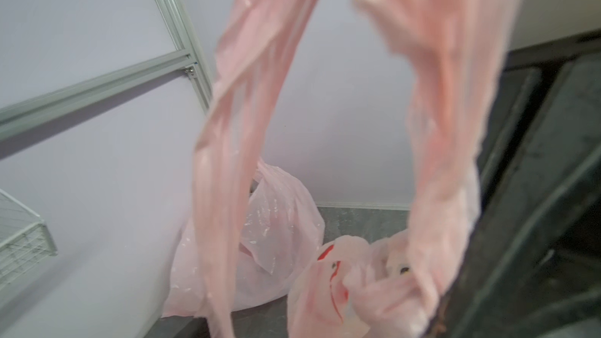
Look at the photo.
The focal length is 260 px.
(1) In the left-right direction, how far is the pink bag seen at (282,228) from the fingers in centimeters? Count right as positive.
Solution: -5.7
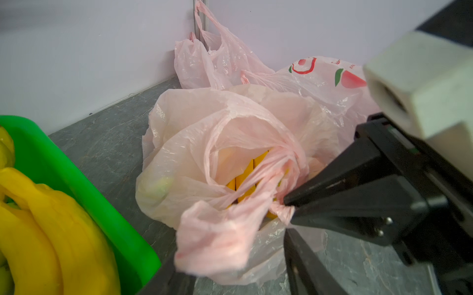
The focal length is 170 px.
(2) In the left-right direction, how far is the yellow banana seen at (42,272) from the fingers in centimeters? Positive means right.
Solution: -16.1
